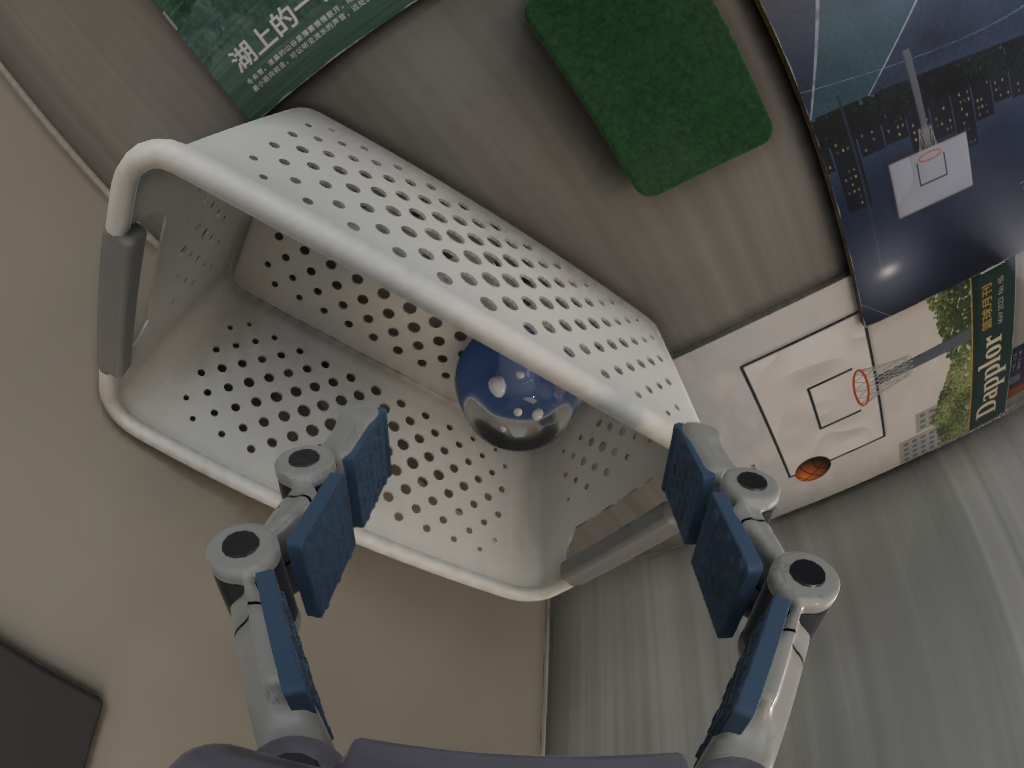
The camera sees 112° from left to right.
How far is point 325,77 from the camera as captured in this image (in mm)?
198

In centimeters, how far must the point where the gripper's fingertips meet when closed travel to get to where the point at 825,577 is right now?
8.0

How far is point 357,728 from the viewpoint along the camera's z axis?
252mm

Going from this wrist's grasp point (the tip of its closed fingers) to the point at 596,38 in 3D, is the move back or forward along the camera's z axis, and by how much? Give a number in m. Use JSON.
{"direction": "forward", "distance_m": 0.020}

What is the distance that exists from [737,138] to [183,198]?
0.219 metres

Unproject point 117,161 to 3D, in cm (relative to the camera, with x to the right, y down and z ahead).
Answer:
(-22.6, -12.7, 22.0)

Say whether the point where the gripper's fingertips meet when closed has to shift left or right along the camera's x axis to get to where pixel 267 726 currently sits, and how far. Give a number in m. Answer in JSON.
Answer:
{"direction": "left", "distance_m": 0.040}

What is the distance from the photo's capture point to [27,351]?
17.2 cm

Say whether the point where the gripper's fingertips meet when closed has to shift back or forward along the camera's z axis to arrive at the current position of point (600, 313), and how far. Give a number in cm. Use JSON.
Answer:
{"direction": "forward", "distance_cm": 9.4}

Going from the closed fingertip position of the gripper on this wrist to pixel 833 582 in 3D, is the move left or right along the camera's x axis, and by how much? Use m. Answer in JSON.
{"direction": "right", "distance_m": 0.056}

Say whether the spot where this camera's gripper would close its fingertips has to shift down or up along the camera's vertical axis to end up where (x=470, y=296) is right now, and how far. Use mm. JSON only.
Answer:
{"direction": "up", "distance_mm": 52}

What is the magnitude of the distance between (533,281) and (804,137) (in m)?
0.149

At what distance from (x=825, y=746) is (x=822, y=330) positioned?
0.288 metres

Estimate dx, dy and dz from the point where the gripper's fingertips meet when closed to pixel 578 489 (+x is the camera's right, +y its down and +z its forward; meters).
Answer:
(0.034, 0.038, 0.157)

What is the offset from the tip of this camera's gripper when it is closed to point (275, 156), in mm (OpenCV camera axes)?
(-86, -102, 18)

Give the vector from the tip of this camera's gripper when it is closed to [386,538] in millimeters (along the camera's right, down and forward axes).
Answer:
(-69, 57, 120)

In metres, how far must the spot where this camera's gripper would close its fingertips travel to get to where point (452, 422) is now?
0.193

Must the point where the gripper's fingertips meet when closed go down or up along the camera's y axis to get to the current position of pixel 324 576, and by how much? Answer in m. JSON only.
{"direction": "down", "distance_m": 0.018}

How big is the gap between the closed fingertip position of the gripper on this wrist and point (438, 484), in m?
0.168

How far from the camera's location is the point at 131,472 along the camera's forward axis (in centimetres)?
20.6
